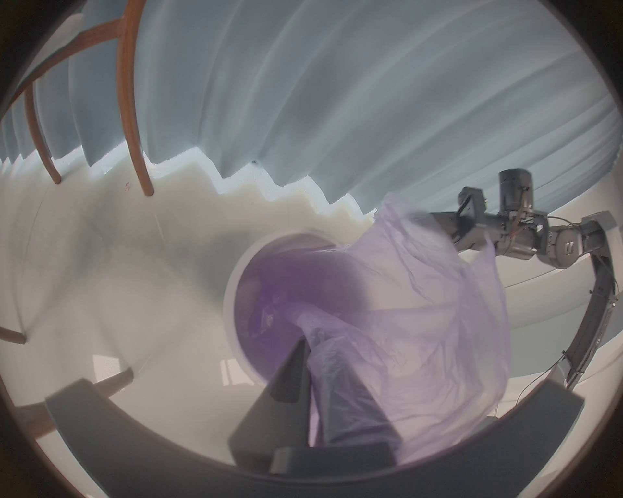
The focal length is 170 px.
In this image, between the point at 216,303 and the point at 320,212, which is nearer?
the point at 216,303

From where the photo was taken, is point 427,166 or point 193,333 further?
point 427,166

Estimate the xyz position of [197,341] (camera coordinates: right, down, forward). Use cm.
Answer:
(-24.0, 19.6, 28.6)

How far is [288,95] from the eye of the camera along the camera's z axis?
29.1 centimetres

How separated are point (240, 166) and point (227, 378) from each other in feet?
1.77

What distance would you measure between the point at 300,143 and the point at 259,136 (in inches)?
4.46

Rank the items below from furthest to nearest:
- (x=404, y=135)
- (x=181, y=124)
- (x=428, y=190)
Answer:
(x=428, y=190), (x=404, y=135), (x=181, y=124)

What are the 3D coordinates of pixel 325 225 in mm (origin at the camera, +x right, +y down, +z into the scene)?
(55, -89, 625)

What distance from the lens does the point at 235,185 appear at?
46.3cm

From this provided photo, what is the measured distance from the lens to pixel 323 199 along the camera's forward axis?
1.994ft

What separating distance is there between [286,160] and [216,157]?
188mm

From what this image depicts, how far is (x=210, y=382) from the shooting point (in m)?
0.26

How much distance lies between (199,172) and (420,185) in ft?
2.66

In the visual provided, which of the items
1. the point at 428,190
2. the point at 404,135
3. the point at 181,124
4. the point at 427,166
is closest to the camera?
the point at 181,124

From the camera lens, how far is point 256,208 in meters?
0.48

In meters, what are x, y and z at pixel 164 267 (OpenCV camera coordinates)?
(-0.323, 0.041, 0.297)

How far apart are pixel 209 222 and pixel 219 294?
0.597ft

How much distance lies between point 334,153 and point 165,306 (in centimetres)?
60.4

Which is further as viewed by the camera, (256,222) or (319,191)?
(319,191)

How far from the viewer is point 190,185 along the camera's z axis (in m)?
0.38

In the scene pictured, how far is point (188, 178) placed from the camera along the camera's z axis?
38.2 centimetres

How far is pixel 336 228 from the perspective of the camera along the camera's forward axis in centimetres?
65.4

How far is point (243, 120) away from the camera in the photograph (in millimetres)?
273
